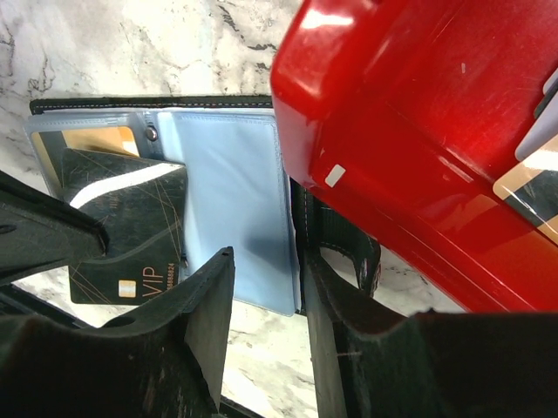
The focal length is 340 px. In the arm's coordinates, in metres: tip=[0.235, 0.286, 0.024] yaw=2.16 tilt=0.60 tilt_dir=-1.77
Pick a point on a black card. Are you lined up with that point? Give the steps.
Black card: pixel (134, 196)
Going straight down, the gripper lands at: (270, 253)
Gap right in the image ≈ -0.066 m
Gap up in the image ≈ 0.020 m
Image right, in the arm's axes = (cos(yaw), sin(yaw)) = (cos(2.16), sin(2.16)) = (-0.556, 0.831)
Image up, in the arm's axes = (-sin(yaw), cos(yaw)) = (-0.831, -0.556)
Move = gap right × image right + gap up × image up = -0.066 × (-0.556, 0.831) + 0.020 × (-0.831, -0.556) = (0.020, -0.066) m
Target = tip + move = (0.235, 0.286) + (0.020, -0.066) = (0.255, 0.220) m
Distance to move = √(0.020² + (-0.066)²) = 0.069 m
Lined up (within 0.02 m)? 0.069 ≥ 0.02, so no
